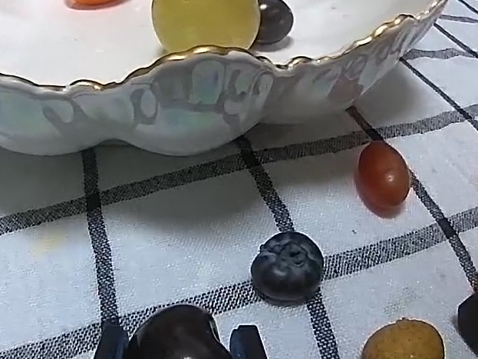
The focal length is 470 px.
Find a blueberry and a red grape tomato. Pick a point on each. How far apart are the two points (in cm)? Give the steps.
Blueberry: pixel (288, 266), depth ≈ 13.2 cm
Red grape tomato: pixel (381, 174), depth ≈ 15.3 cm
Difference across the image ≈ 4.9 cm
Depth difference = 15.3 − 13.2 = 2.1 cm
Distance = √(difference across the image² + depth difference²) = √(4.9² + 2.1²) = 5.3 cm
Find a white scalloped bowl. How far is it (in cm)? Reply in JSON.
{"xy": [107, 112], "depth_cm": 12.1}
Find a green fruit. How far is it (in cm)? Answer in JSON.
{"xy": [205, 6], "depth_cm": 17.7}
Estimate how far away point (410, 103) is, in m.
0.201
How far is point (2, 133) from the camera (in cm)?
13.1
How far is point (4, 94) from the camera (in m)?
0.111
